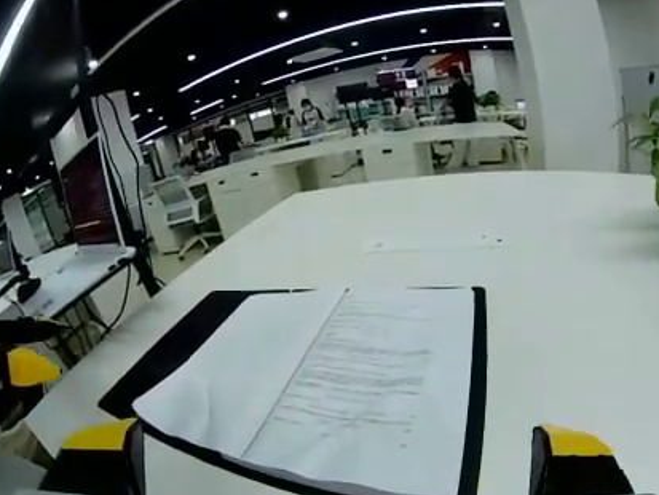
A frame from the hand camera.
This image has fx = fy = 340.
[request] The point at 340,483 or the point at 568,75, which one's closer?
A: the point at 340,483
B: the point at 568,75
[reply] A
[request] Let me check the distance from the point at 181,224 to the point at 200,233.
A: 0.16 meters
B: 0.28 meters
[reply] B
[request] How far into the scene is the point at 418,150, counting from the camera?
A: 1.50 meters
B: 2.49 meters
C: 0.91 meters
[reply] B
